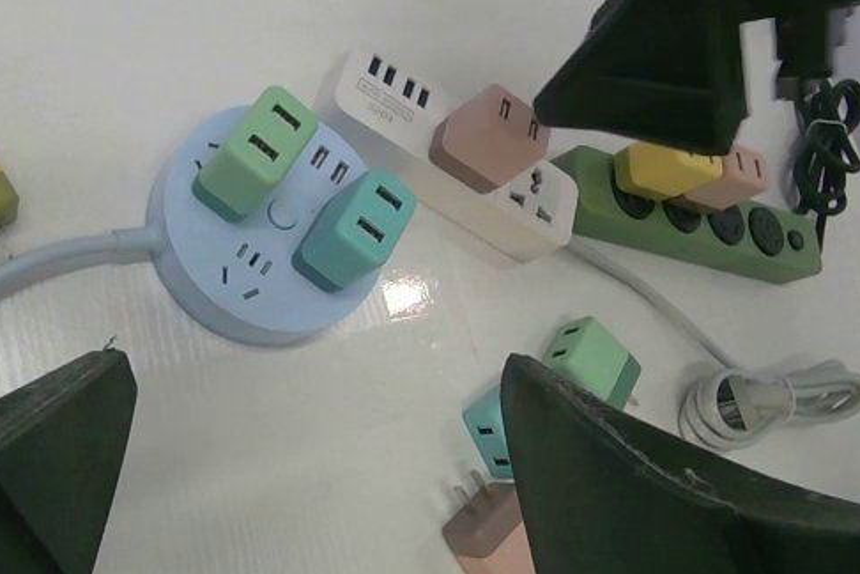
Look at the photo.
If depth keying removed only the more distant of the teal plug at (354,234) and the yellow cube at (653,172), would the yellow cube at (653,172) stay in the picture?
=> No.
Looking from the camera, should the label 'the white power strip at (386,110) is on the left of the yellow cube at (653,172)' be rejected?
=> No.
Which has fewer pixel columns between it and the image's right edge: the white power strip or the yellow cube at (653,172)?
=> The yellow cube.
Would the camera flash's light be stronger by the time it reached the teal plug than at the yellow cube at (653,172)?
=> Yes.
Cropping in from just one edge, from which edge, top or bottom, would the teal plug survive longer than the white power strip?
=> Top.
